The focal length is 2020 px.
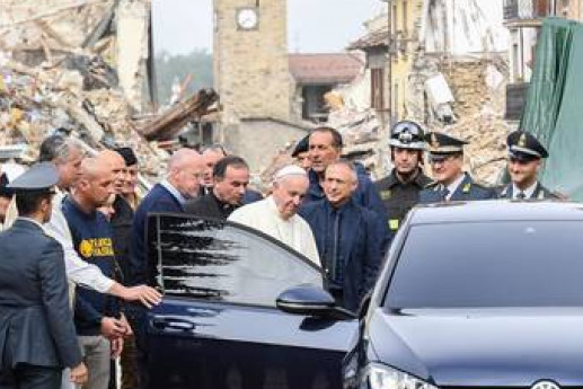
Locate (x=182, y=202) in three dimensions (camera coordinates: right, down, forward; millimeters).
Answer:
(-707, 51, 13061)

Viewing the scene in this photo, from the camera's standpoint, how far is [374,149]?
247 ft

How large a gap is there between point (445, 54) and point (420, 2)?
6.44 meters

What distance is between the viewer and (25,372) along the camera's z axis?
10.4 meters

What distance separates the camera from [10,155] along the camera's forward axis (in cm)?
1705

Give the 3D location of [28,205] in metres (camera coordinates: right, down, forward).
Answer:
(-1.33, 0.06, 10.20)

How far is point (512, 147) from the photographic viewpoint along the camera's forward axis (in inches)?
525

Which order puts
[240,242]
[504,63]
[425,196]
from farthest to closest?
[504,63] → [425,196] → [240,242]

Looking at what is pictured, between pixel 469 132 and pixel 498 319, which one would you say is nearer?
pixel 498 319

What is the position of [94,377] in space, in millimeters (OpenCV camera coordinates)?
(-1117, 1035, 11446)

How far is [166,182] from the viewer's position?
13.1 meters

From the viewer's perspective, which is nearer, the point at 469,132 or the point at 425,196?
the point at 425,196

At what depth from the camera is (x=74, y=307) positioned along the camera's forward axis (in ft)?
36.8

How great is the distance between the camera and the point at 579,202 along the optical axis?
10870 mm

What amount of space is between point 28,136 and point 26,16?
107ft

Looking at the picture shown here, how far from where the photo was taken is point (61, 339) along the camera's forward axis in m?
10.2

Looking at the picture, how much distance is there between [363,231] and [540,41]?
863 centimetres

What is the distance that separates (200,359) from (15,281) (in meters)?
1.21

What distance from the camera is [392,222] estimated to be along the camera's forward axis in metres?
14.2

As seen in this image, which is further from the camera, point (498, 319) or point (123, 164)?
point (123, 164)

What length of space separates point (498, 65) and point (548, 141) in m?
48.2

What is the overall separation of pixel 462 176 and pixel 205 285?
3.46m

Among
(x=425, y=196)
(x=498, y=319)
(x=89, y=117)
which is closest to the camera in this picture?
(x=498, y=319)
